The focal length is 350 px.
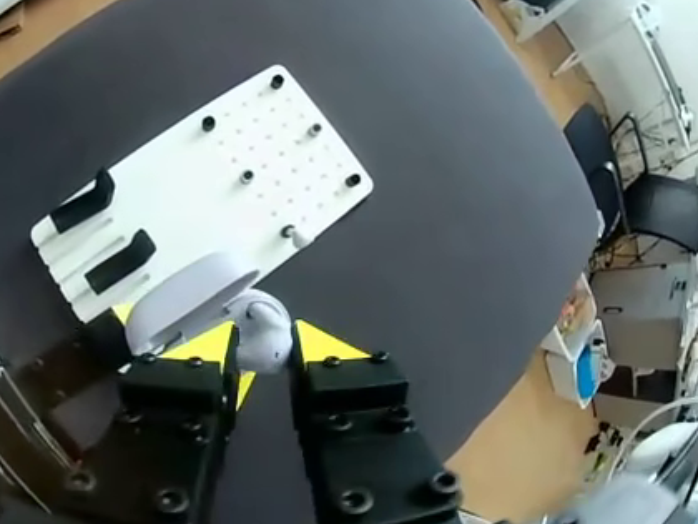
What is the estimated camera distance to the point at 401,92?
36.6 cm

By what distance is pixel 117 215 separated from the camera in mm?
250

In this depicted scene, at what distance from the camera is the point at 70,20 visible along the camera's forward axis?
0.73m

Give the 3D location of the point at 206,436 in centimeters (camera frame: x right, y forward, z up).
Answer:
(-2.9, 6.8, -4.1)

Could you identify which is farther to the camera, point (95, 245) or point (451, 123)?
point (451, 123)

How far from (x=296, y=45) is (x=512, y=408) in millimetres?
1609

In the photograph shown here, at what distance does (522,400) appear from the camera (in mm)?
1401

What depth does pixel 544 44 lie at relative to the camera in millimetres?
1674

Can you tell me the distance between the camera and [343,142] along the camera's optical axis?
0.34 m

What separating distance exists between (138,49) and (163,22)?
0.139ft

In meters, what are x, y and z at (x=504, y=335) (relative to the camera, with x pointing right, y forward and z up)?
(0.205, 0.423, -0.101)

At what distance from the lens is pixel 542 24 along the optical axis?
1411 mm

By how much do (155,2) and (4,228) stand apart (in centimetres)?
29.0

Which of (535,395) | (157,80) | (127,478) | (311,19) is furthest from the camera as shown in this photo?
(535,395)

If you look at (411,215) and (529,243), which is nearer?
(411,215)

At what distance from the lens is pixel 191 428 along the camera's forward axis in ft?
0.22

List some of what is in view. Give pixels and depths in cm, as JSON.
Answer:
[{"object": "case lid", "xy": [180, 295], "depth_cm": 9.3}, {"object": "small white earbud", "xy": [260, 323], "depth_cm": 11.3}]

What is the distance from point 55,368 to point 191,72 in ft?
0.97
